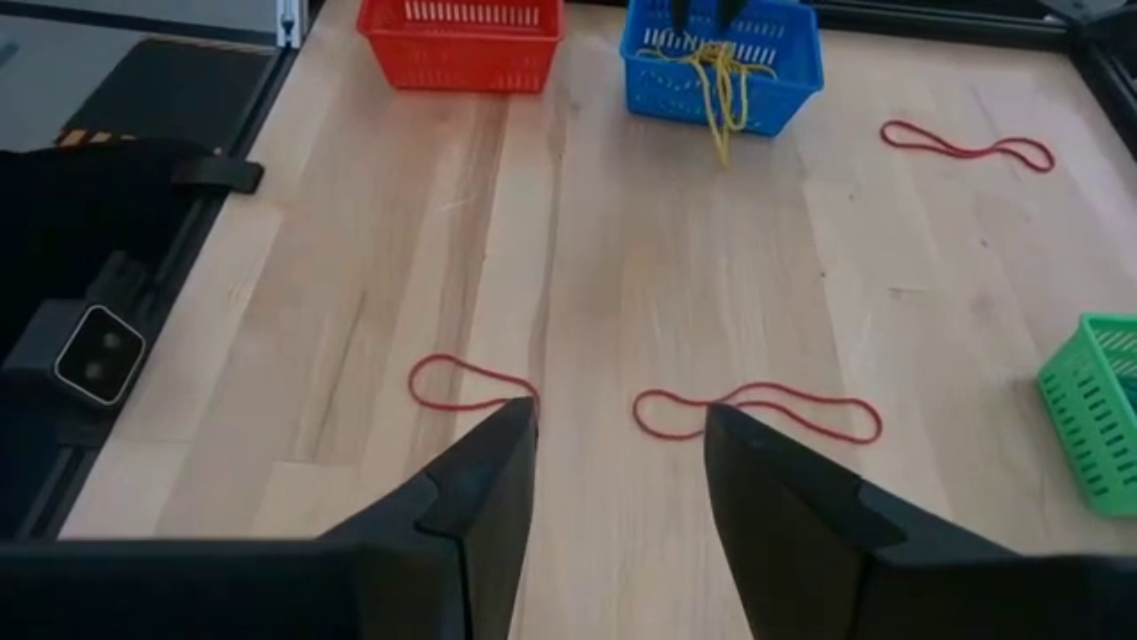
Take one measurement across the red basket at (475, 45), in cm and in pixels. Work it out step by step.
True size ≈ 13.7 cm
Edge pixels: (372, 46), (555, 46)
Size in the image = 555 - 372 = 183 px
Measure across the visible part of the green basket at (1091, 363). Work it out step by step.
True size ≈ 10.5 cm
Edge pixels: (1087, 315), (1087, 498)
Size in the image = 498 - 315 = 183 px
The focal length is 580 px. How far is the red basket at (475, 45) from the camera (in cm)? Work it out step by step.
Distance = focal length * true size / size in the image = 580 * 13.7 / 183 = 43.4 cm
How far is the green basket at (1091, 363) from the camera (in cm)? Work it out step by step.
Distance = focal length * true size / size in the image = 580 * 10.5 / 183 = 33.3 cm
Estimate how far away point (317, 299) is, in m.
0.362
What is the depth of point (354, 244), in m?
0.386
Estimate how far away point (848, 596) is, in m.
0.062
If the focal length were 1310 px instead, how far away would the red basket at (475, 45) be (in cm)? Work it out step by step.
Distance = focal length * true size / size in the image = 1310 * 13.7 / 183 = 98.1 cm
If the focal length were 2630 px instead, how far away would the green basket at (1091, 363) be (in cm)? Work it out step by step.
Distance = focal length * true size / size in the image = 2630 * 10.5 / 183 = 150.9 cm
